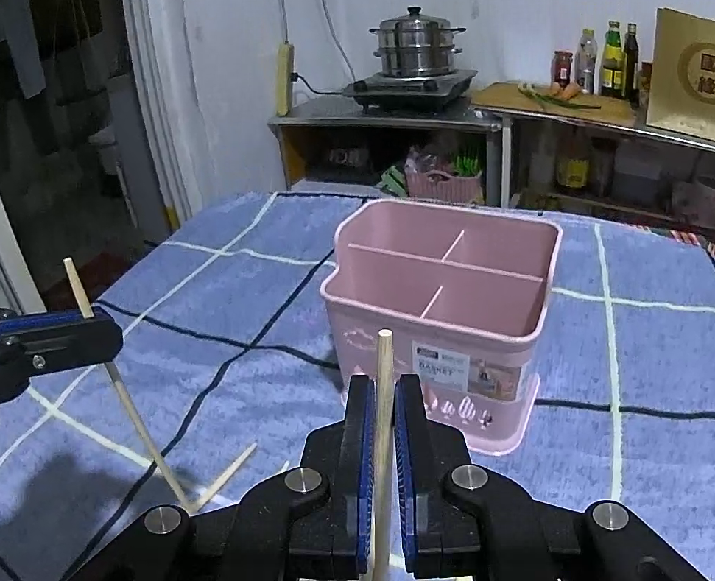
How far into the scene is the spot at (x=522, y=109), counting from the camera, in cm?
~103.0 cm
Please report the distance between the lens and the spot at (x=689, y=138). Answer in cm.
~84.5 cm
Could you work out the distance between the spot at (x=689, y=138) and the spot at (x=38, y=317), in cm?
~123.0 cm
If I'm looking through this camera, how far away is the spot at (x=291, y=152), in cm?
~149.1 cm
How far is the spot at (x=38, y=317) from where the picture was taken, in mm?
~150 mm
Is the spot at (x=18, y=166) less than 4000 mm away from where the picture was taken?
yes
